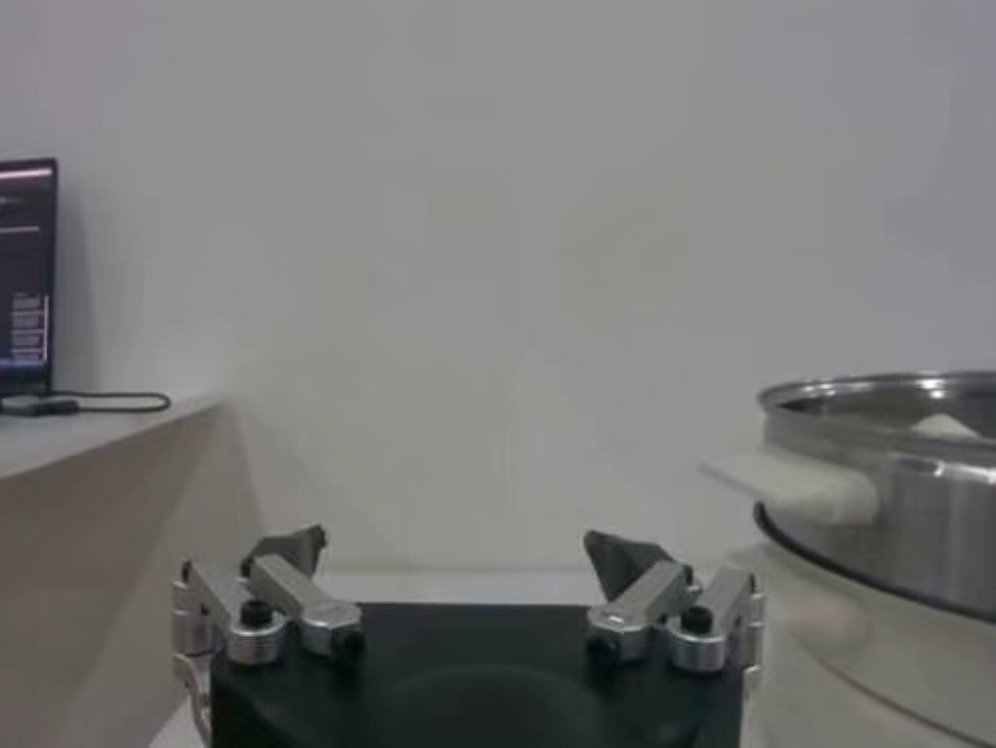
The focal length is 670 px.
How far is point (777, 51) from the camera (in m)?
0.650
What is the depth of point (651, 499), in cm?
68.6
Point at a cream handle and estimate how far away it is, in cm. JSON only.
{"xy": [820, 492], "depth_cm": 29.7}
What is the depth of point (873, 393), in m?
0.448
